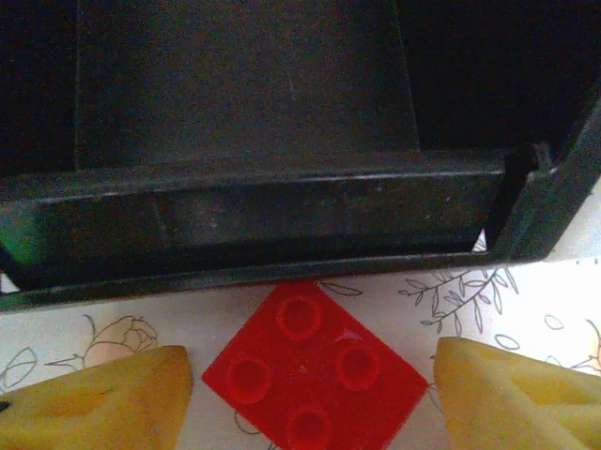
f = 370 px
Q1. Along the viewing direction, how far away is the black bin near x=264, y=211?
A1. 2.4 inches

Q2. Need depth of the point at x=225, y=414 from the camera.
A2. 3.7 inches

Q3. Taking the point at x=133, y=435 as the reference, how far behind it is the point at x=374, y=49 in depth?
A3. 1.8 inches

Q4. Is the red brick near x=315, y=367 at less than 2 inches from the camera? Return a boolean.
A4. false

Q5. Depth-wise, the point at x=285, y=363 or the point at x=428, y=91: which comes first?
A5. the point at x=285, y=363

Q6. What depth would a depth sensor at the camera report for the point at x=48, y=135?
A6. 3.5 inches

